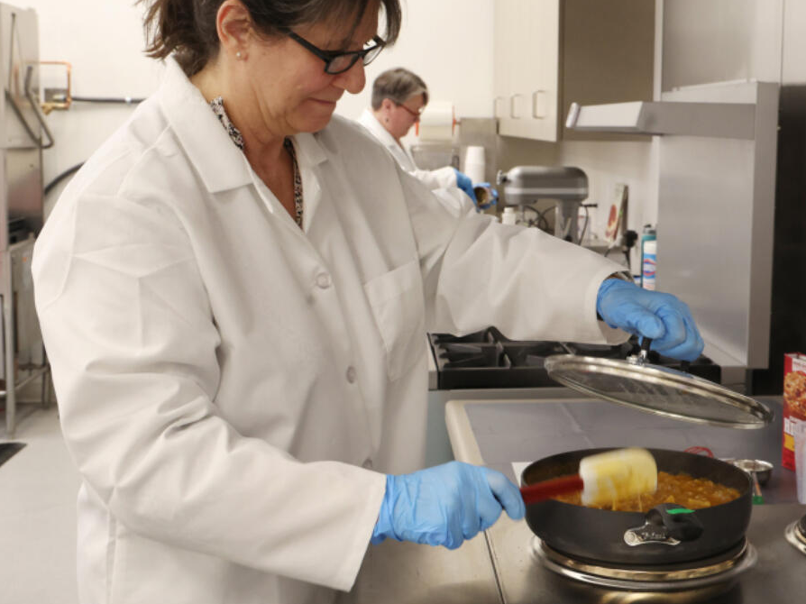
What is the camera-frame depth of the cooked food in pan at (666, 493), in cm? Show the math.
Edge pixels: (557, 500), (739, 492)
Actual span across the line of sight ≈ 21.3 cm
Apparent span = √((739 − 557)² + (500 − 492)²) = 182 px
Focal length ≈ 950 px
Depth = focal length × actual span / apparent span = 950 × 21.3 / 182 = 111.2 cm
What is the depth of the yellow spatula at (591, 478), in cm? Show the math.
Edge pixels: (523, 501), (656, 465)
Actual span across the line of sight ≈ 15.5 cm
Apparent span = √((656 − 523)² + (501 − 465)²) = 138 px
Depth = focal length × actual span / apparent span = 950 × 15.5 / 138 = 106.7 cm
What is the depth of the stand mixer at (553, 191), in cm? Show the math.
Edge pixels: (498, 190), (588, 190)
Actual span across the line of sight ≈ 31.6 cm
Apparent span = 588 − 498 = 90 px
Depth = focal length × actual span / apparent span = 950 × 31.6 / 90 = 333.6 cm
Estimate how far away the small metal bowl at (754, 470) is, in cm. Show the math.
Edge pixels: (728, 458), (766, 485)
Actual span across the line of sight ≈ 7.0 cm
Apparent span = √((766 − 728)² + (485 − 458)²) = 47 px
Depth = focal length × actual span / apparent span = 950 × 7.0 / 47 = 141.5 cm
